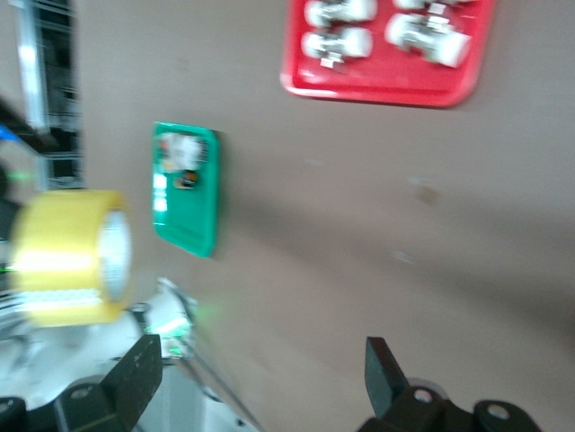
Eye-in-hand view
With respect to the gripper, is the tape seen at 72,256 located on the left or on the right?

Left.

How far ahead of the fingertips is the tape seen at 72,256, measured along the gripper's pointing direction?

13.7 centimeters.

